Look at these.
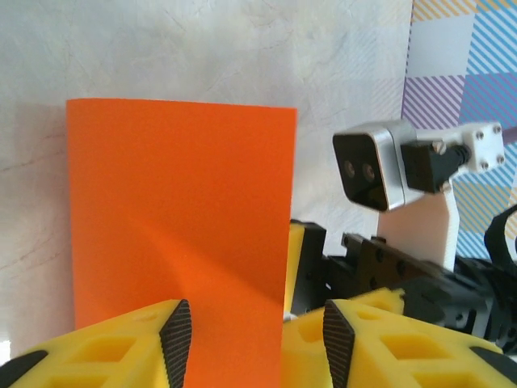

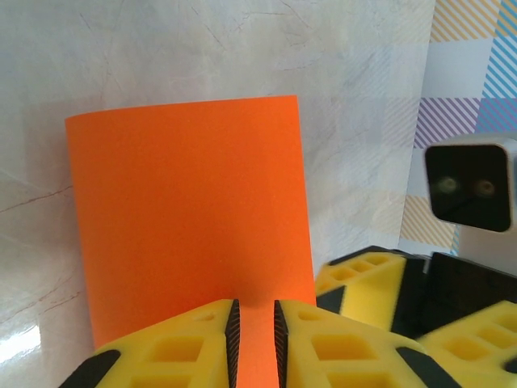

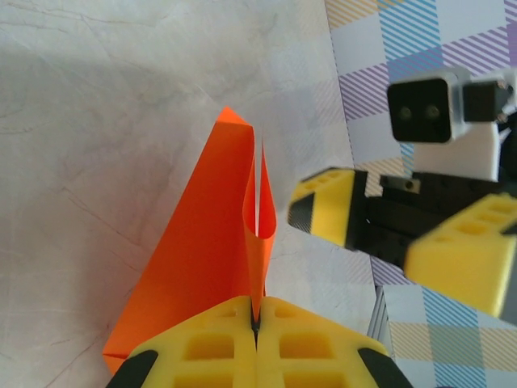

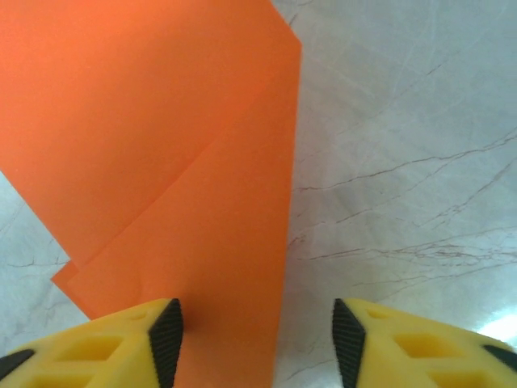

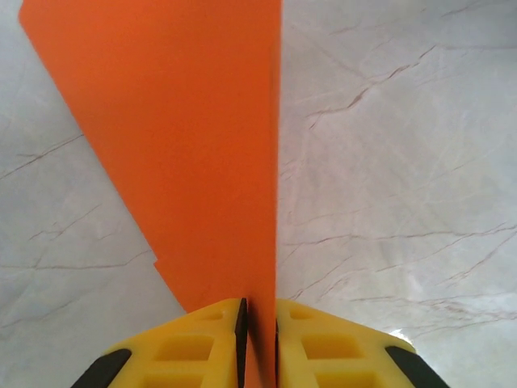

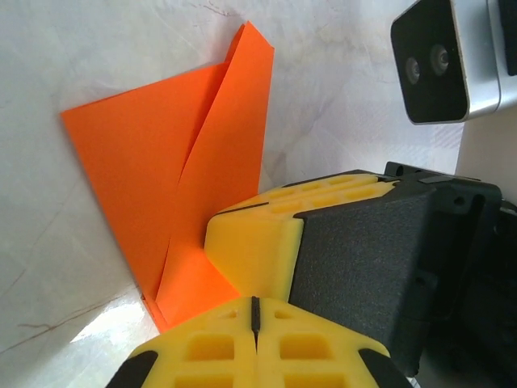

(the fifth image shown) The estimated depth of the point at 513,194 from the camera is 132 millimetres.
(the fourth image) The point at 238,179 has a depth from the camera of 114 millimetres.
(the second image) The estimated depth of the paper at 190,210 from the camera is 93 millimetres.
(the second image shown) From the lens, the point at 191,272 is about 95 millimetres away.
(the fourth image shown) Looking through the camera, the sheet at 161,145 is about 121 millimetres away.
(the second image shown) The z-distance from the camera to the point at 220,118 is 90 millimetres.
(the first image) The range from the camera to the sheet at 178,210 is 95 millimetres.
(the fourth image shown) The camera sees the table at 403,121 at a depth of 101 millimetres.
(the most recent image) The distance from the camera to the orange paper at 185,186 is 105 millimetres.
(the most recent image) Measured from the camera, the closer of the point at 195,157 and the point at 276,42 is the point at 195,157.
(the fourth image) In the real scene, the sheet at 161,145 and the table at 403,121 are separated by 85 millimetres, point to point.
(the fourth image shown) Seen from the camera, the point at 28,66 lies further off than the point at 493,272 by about 43 millimetres.
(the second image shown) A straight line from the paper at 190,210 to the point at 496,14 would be 602 millimetres long.
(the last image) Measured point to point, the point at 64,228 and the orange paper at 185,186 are 38 millimetres apart.
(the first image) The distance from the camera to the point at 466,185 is 543 millimetres.
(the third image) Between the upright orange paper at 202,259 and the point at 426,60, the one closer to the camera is the upright orange paper at 202,259.
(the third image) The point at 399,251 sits 218 millimetres from the camera.
